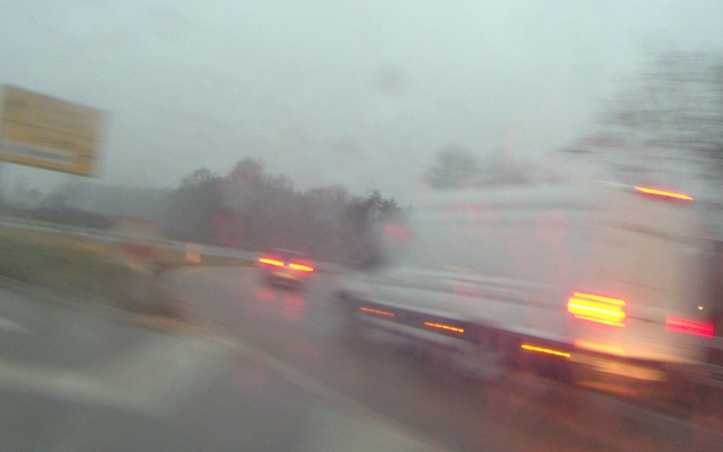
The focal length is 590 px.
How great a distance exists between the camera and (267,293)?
2247 cm

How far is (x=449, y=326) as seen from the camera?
8.58m

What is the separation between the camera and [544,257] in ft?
23.5

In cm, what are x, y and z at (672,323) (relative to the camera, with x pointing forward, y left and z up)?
(636, -346, -105)

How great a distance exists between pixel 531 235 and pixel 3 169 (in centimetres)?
1308

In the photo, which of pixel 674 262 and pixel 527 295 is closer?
pixel 674 262

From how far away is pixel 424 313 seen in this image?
8.98 meters

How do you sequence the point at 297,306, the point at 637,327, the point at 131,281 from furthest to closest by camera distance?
the point at 297,306
the point at 131,281
the point at 637,327

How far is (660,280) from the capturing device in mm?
6334

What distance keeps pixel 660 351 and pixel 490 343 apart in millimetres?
2126

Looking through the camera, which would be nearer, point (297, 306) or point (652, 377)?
point (652, 377)

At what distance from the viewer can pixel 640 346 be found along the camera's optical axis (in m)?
6.13

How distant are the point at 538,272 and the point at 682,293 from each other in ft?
5.40

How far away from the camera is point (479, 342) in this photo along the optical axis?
310 inches

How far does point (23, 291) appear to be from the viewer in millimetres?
9945

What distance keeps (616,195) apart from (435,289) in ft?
10.5

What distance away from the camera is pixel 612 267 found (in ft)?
20.7

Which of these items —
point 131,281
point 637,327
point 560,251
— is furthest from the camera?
point 131,281

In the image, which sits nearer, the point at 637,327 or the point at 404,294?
the point at 637,327

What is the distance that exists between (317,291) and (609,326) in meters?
17.2

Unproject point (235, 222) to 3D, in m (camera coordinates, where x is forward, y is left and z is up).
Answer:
(10.30, 2.13, 0.06)

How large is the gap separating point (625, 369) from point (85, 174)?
47.5ft

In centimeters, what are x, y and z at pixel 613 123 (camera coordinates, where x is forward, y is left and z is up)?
(1441, -628, 245)
